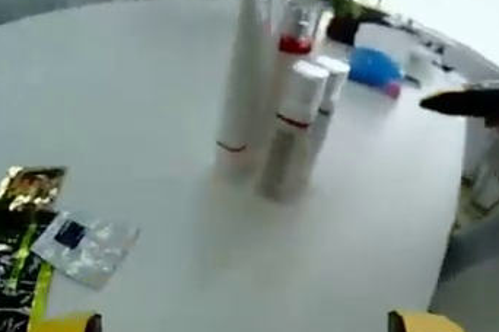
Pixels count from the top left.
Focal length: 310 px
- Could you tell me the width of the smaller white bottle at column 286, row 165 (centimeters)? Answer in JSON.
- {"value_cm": 2.7}
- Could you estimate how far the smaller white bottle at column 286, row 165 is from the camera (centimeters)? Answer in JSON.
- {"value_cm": 25.2}
